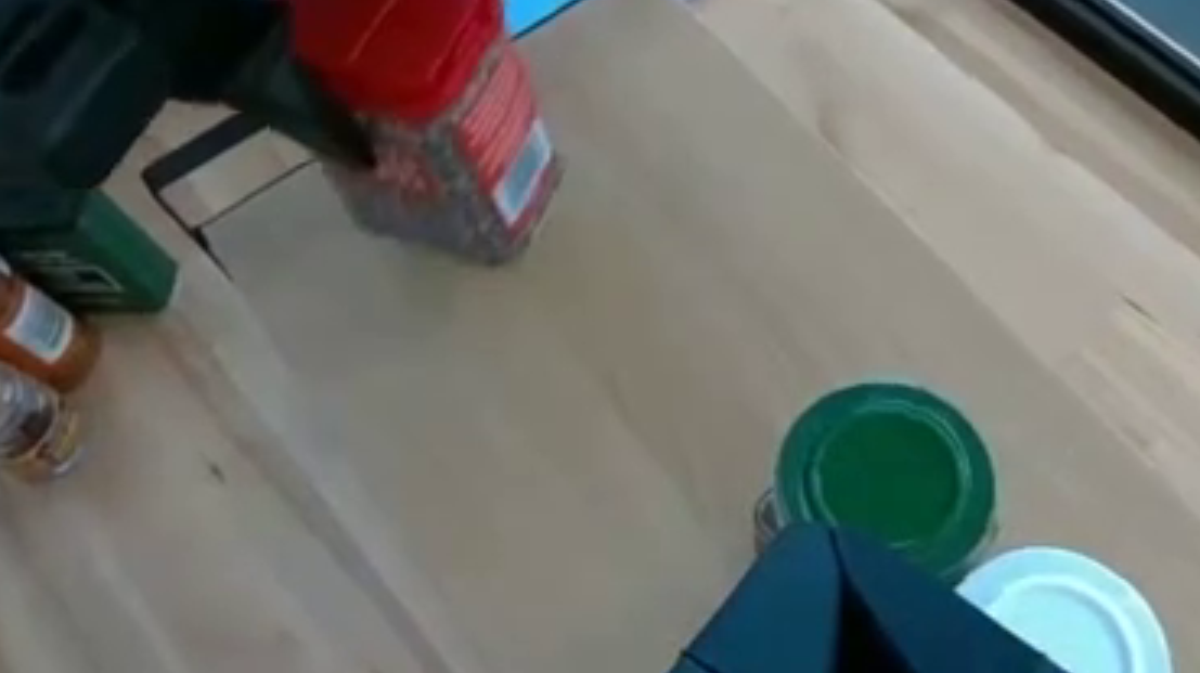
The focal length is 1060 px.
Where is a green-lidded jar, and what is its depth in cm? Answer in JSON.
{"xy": [882, 460], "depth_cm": 21.6}
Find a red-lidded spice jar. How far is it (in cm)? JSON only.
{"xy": [404, 47], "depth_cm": 27.3}
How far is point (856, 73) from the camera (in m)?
0.57
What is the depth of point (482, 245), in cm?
35.0
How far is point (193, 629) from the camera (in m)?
0.46
